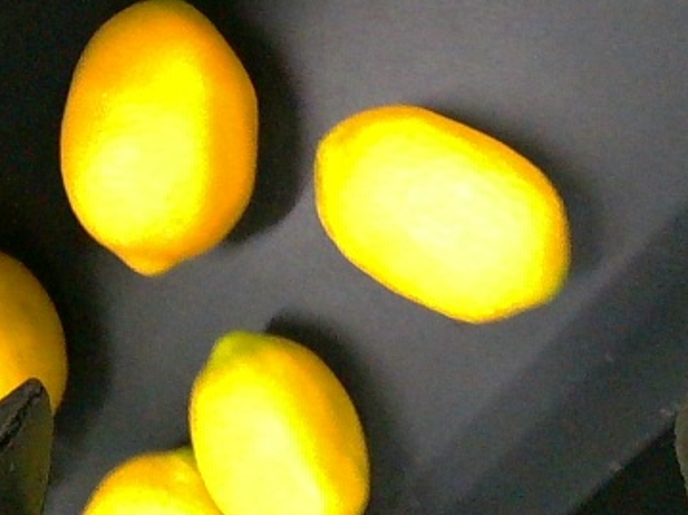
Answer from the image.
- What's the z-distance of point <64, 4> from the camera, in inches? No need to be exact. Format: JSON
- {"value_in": 11}
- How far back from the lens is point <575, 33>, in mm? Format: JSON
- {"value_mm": 231}
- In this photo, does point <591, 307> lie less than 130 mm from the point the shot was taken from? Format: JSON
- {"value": false}
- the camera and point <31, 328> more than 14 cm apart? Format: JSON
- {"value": true}
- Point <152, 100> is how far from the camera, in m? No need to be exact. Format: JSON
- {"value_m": 0.23}
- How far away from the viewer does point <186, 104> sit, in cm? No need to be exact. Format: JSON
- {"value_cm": 23}
